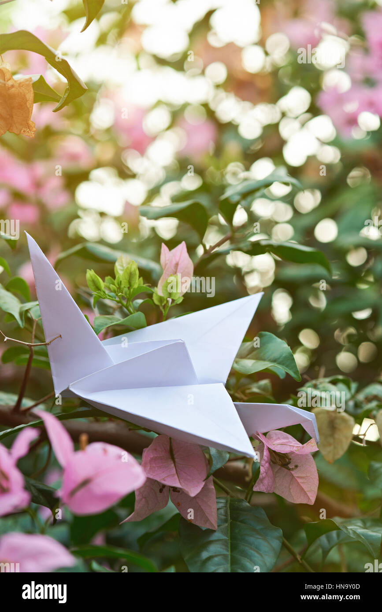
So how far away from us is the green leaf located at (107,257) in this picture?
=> ~41.8 cm
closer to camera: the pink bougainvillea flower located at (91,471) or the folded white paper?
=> the pink bougainvillea flower
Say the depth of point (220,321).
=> ~34.0 cm
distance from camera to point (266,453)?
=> ~31.4 cm
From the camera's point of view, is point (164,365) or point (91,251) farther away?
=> point (91,251)
